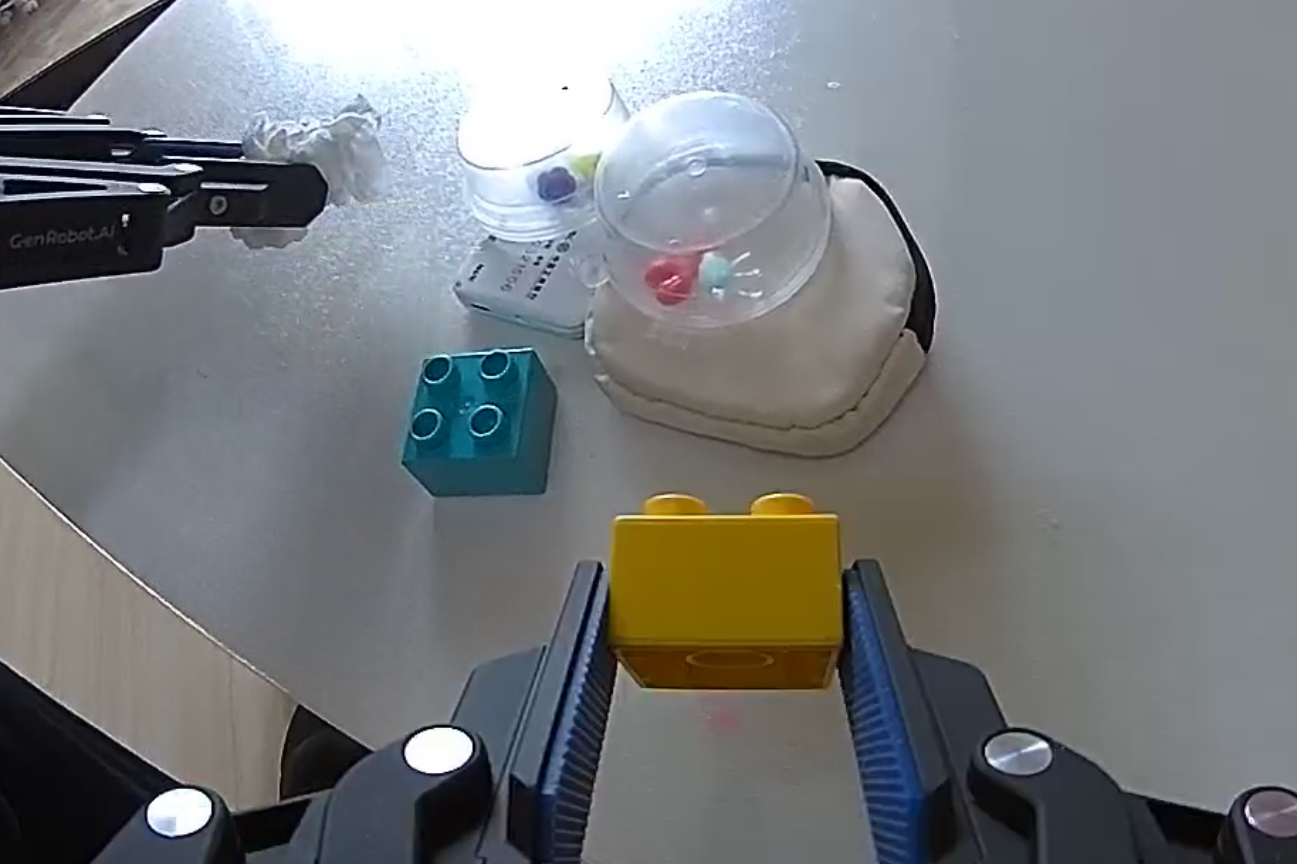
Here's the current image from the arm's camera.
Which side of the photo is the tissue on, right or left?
left
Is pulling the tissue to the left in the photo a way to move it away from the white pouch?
yes
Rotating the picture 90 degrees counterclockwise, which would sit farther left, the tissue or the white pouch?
the tissue
